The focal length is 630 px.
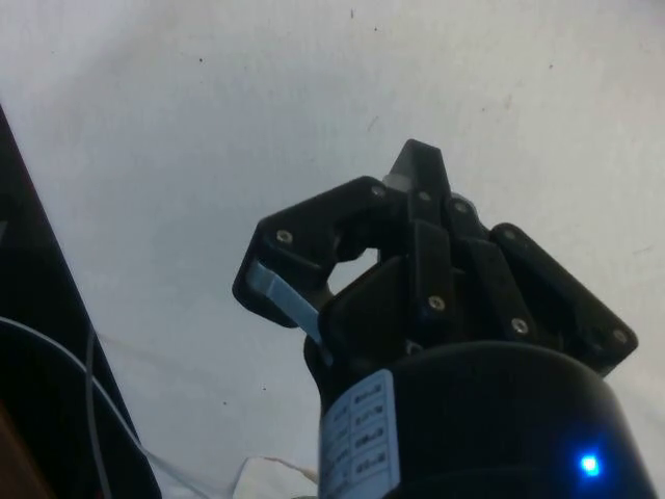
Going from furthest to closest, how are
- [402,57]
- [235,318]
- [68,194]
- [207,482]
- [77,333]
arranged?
1. [207,482]
2. [77,333]
3. [235,318]
4. [68,194]
5. [402,57]

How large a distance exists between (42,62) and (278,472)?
1.718 feet

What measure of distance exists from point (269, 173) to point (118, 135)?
0.124 m

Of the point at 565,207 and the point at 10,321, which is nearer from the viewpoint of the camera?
the point at 565,207

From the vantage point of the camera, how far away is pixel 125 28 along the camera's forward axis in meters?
0.456

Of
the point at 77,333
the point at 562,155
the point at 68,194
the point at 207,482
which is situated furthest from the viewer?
the point at 207,482

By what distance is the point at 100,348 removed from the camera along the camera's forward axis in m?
0.687

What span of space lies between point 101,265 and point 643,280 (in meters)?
0.491

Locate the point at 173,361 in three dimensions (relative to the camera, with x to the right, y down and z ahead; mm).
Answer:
(-174, 108, 682)

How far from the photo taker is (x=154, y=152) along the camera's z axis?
1.701 feet

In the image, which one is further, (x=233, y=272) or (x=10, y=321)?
(x=10, y=321)

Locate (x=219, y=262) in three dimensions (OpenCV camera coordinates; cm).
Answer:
(-10.7, 0.2, 58.6)

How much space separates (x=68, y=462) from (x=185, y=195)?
58.1cm

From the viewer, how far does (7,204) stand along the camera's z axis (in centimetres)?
58.2

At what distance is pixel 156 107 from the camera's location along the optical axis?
49.3 cm

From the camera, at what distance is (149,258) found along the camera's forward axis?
59.3 cm

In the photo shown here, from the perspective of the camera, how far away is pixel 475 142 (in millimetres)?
483

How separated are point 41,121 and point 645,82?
17.98 inches

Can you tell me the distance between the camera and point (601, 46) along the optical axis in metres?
0.429

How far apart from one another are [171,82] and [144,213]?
0.429ft

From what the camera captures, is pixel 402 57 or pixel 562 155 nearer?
pixel 402 57

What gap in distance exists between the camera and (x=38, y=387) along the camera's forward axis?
2.669 feet

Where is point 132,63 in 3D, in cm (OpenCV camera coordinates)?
(-15.0, -14.6, 47.2)
